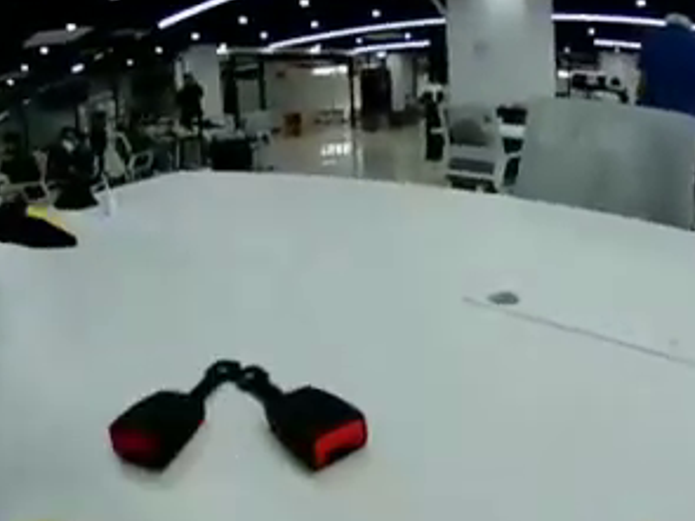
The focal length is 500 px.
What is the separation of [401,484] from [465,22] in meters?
5.369

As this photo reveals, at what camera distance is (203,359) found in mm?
485

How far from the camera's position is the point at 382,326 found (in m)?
0.542

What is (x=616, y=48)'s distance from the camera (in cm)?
542.4

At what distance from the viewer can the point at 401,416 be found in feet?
1.266

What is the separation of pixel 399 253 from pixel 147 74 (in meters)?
6.290

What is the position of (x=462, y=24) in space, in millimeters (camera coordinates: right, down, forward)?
(1231, -2536, 4804)

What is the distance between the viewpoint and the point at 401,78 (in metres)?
5.923

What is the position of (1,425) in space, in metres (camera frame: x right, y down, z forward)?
(-0.327, 0.147, 0.367)

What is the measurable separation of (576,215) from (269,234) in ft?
2.154

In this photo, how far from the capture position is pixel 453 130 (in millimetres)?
3003

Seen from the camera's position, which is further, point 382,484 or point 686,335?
point 686,335

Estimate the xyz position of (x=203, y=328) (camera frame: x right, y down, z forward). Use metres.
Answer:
(-0.166, 0.077, 0.554)

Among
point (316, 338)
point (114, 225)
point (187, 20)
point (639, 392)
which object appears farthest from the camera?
point (187, 20)

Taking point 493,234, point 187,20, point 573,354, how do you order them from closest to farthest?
point 573,354
point 493,234
point 187,20

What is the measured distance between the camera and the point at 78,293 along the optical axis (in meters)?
0.689

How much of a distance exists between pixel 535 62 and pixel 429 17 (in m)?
1.688

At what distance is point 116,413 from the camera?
0.393 m

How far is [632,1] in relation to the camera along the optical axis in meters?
4.797

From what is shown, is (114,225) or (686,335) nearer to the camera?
(686,335)

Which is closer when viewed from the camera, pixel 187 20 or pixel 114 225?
pixel 114 225

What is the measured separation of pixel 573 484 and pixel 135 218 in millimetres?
1132

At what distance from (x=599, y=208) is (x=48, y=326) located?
1.118 metres
